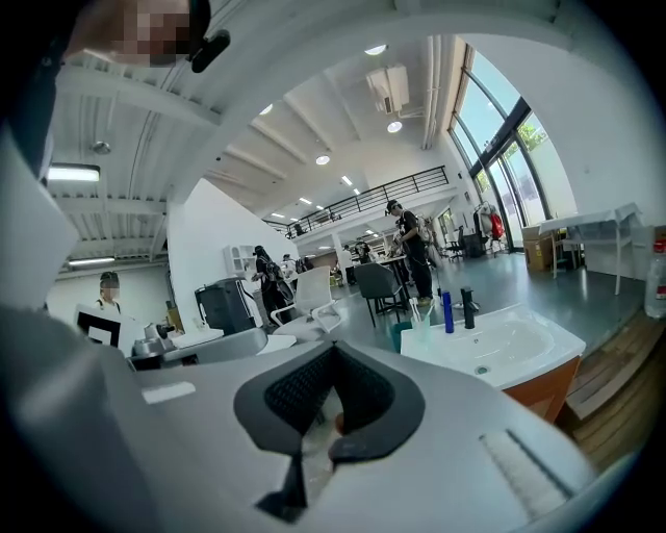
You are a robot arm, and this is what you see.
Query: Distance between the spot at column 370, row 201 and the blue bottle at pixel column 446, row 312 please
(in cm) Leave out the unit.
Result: 620.0
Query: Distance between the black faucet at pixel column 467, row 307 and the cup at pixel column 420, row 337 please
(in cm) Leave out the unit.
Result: 21.9
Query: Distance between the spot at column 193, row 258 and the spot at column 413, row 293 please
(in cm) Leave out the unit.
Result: 401.6
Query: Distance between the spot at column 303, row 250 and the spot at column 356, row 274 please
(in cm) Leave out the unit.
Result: 608.8
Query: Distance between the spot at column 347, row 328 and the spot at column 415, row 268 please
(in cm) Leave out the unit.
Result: 125.6
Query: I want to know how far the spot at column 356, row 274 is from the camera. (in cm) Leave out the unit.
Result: 166.5
